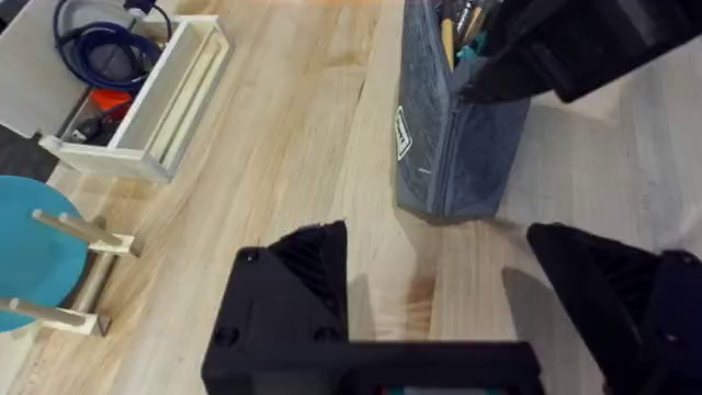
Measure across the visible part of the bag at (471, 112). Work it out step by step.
Actual size: about 8.6 cm
Opposite edges: (398, 107), (524, 117)
Size in pixels = sqrt((524 - 398)^2 + (117 - 107)^2) = 126 px
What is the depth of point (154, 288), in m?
0.332
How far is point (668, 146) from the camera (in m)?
0.298
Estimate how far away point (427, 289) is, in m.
0.286
